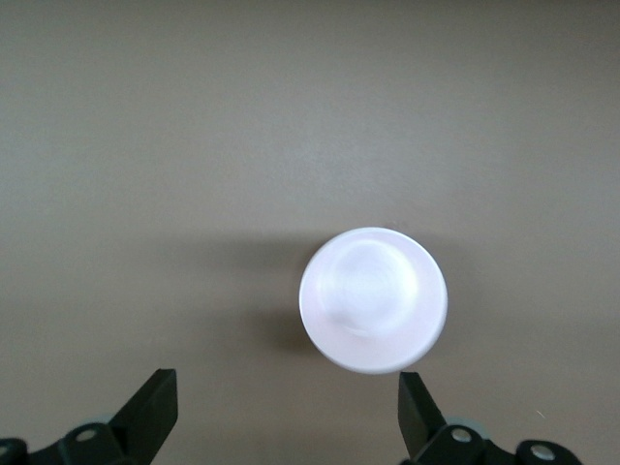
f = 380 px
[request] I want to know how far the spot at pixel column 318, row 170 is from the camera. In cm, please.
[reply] 33.7 centimeters.
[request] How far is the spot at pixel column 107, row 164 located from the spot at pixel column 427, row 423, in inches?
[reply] 13.5 inches.
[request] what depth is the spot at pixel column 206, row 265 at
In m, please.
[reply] 0.350 meters.
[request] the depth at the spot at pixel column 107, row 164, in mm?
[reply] 343 millimeters.
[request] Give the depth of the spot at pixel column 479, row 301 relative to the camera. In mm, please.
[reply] 347 millimeters.
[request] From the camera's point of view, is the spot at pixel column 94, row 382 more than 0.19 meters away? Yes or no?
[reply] Yes.
